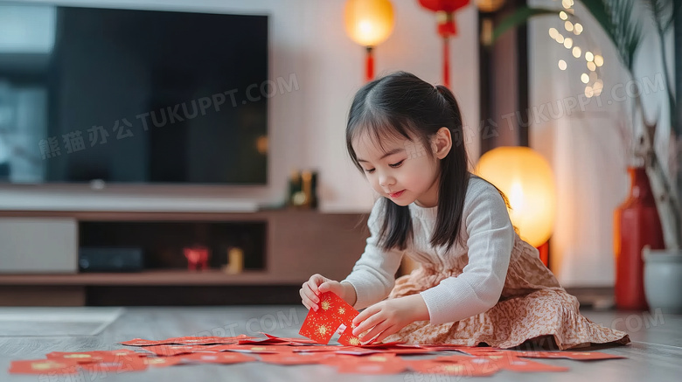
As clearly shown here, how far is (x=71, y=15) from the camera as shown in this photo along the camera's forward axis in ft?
10.1

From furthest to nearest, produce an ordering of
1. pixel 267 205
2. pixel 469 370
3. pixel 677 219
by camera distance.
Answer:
1. pixel 267 205
2. pixel 677 219
3. pixel 469 370

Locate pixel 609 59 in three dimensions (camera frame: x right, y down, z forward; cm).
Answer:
(116, -56, 314)

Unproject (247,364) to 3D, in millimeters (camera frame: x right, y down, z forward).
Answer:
(-138, 259, 1085)

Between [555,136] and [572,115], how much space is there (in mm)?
112

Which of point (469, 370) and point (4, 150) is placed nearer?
point (469, 370)

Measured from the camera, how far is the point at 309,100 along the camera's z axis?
10.9ft

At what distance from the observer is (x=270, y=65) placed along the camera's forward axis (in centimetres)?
331

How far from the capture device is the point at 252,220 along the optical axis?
2922 millimetres

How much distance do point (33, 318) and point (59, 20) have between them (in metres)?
1.41

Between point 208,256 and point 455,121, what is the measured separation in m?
2.03

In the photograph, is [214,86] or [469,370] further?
[214,86]

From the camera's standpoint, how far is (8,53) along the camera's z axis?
3029 millimetres

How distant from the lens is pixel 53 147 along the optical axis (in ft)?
10.0

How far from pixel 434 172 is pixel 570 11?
6.79ft

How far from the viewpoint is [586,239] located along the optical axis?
3127 mm

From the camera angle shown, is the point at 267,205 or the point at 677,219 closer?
the point at 677,219

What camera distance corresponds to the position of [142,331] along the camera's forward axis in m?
1.82

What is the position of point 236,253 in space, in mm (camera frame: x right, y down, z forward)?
(-432, 260, 3018)

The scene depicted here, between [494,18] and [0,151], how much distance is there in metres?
2.28

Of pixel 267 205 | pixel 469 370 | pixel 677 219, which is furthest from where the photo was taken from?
pixel 267 205

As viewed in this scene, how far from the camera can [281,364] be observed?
109 cm

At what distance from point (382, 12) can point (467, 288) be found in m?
2.09
